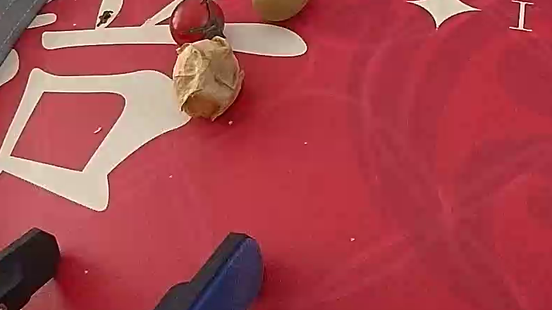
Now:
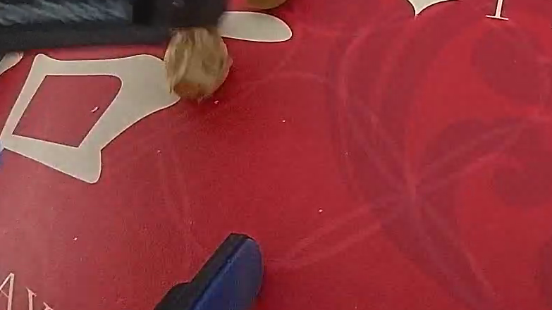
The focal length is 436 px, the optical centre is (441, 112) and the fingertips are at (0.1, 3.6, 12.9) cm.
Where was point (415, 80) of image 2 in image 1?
[441, 97]
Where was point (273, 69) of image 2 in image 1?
[290, 86]
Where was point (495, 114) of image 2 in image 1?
[527, 132]
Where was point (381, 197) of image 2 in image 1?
[415, 223]
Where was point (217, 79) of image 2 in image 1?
[230, 95]
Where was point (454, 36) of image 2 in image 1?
[478, 50]
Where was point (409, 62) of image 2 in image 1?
[434, 78]
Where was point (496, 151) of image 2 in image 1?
[530, 171]
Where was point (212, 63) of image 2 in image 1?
[224, 77]
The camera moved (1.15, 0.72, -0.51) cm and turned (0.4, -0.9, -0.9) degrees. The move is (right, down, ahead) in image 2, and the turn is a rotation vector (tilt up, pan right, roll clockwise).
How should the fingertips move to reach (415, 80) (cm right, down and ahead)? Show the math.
Same point in image 1: (441, 97)
Lens distortion: small
Without the rotation = (441, 97) rotated by (-0.4, 0.9, 0.9) degrees = (448, 100)
Shift in x = 448 - 415 = 33 px
Pixels from centre = 448 - 441 = 7 px
Depth = (focal length * move right - pixels from centre * move ahead) / shift = (436 * 1.15 - 7 * (-0.51)) / 33 = (501.4 - (-3.57)) / 33 = 504.97 / 33 = 15.3 cm
Right of the camera = (x - centre x) * depth / focal length = (415 - 441) * 15.3 / 436 = -0.9 cm
Down from the camera = (y - centre y) * depth / focal length = (80 - 112) * 15.3 / 436 = -1.1 cm
From the fingertips = (right, down, depth) - fingertips = (-0.9, -1.1, 15.3) - (0.1, 3.6, 12.9) = (-1.0, -4.7, 2.4) cm
Between the fingers? no
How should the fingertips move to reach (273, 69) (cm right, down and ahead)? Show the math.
Same point in image 1: (290, 86)
Lens distortion: too large to triangulate
Depth ≈ 15.6 cm
Right of the camera ≈ -6.3 cm
Down from the camera ≈ -1.6 cm
From the fingertips = (right, down, depth) - fingertips = (-6.3, -1.6, 15.6) - (0.1, 3.6, 12.9) = (-6.4, -5.2, 2.7) cm
Between the fingers? no
